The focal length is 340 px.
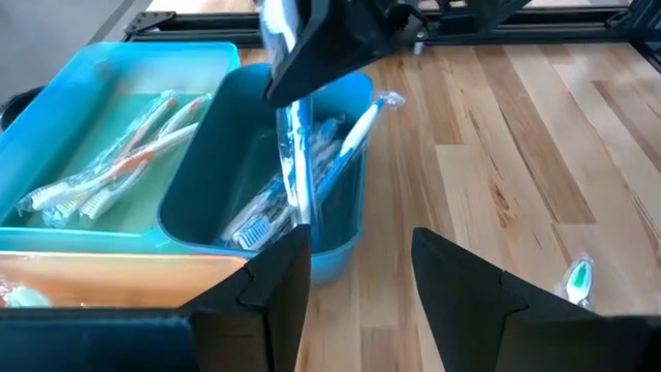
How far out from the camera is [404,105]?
410 millimetres

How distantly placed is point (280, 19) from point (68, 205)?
26.8 cm

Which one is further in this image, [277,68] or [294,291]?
[277,68]

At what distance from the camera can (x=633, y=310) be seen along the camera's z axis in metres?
0.255

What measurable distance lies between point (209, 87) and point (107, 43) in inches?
4.82

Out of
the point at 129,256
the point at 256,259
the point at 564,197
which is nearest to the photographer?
the point at 256,259

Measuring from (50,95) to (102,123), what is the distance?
0.057 meters

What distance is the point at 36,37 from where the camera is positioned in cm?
224.8

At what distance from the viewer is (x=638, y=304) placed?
0.846 ft

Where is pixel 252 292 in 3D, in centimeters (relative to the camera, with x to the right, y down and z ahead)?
(-1.5, 2.0, 6.4)

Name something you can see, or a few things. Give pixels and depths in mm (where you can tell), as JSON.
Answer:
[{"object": "clear wrapper", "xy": [291, 155]}, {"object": "small dark blue bin", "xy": [222, 155], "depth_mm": 315}]

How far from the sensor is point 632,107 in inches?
15.58

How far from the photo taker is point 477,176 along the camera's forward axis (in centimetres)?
34.1

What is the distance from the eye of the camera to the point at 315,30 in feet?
0.613

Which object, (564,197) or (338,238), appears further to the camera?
(564,197)

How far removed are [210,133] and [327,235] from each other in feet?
0.449

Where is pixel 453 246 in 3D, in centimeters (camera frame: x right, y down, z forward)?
(3.2, 1.5, 8.8)

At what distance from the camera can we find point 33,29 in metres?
2.319
